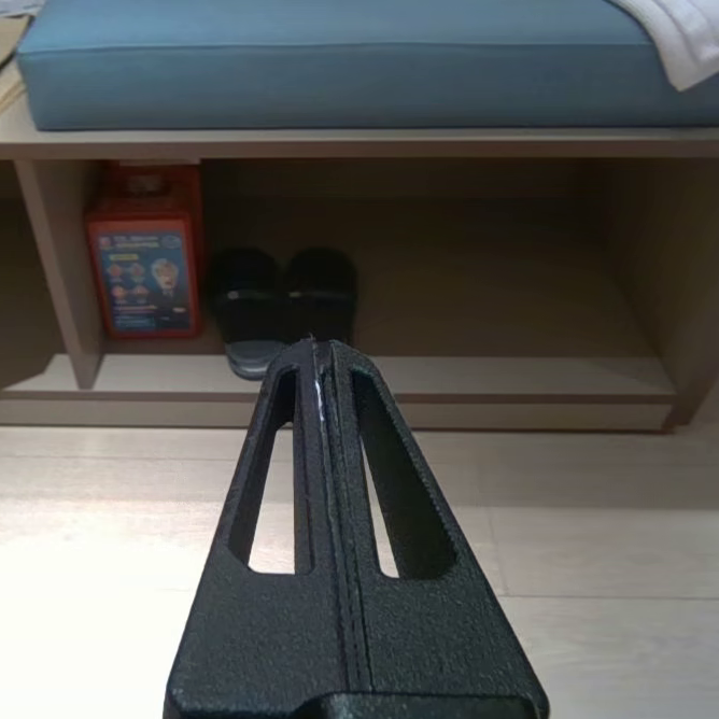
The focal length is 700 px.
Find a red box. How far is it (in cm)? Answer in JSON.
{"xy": [144, 213], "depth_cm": 88.9}
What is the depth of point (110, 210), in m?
0.895
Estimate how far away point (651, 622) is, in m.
0.768
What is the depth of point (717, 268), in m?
0.827
